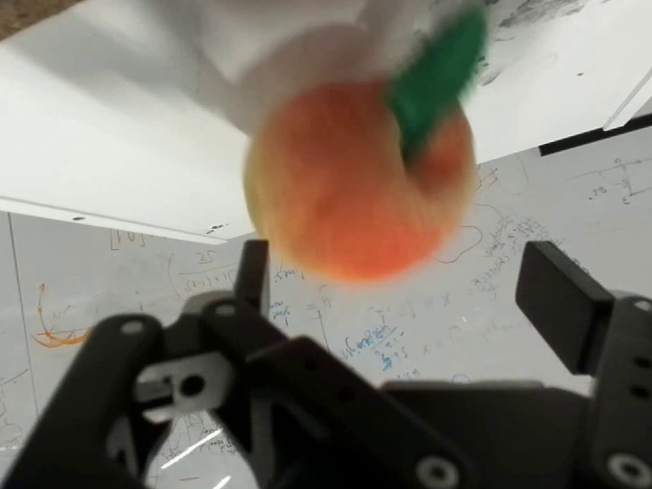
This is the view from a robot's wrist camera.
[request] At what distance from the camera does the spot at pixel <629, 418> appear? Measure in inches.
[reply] 3.1in.
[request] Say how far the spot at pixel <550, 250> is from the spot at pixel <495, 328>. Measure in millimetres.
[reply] 796mm.
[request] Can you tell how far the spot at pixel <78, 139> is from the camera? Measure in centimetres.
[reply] 19.3cm.
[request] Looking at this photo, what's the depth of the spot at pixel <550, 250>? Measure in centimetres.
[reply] 15.5cm.
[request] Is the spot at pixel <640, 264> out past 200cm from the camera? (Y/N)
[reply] N.
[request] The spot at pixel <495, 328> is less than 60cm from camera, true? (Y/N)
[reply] N.
